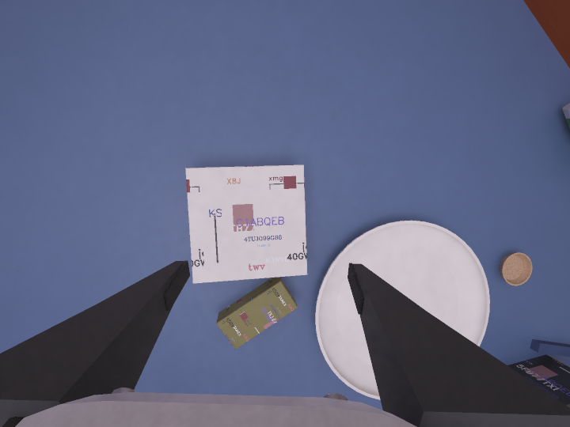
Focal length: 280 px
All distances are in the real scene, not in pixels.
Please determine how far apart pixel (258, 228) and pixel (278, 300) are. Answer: 4.0 inches
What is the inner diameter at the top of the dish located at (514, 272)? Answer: 1.9 inches
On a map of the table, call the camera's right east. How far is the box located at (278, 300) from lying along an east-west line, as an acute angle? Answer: 32°
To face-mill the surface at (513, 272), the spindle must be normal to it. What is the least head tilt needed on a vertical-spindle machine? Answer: 0°
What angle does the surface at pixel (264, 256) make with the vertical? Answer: 90°
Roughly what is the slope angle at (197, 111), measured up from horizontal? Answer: 0°
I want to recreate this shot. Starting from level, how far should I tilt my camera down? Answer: 82°
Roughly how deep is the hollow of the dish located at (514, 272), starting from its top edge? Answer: 0.4 inches
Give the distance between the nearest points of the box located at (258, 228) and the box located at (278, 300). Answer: 0.4 inches
